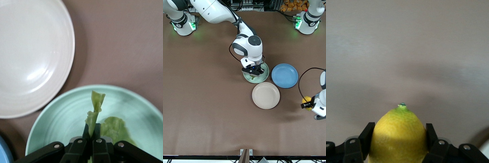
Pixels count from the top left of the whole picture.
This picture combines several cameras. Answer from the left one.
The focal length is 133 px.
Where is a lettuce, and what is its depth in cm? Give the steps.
Position in the image: (95, 113)
Edges: (88, 132), (98, 92)
Span in the image = √((98 - 88)² + (132 - 92)²) = 41 px
Real span ≈ 4.3 cm
Depth = focal length · real span / span in the image = 133 · 4.3 / 41 = 13.9 cm
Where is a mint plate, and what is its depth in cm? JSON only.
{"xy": [155, 118], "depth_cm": 16.6}
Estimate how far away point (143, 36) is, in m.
0.190
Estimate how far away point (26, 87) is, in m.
0.196
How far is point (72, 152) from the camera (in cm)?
9.6
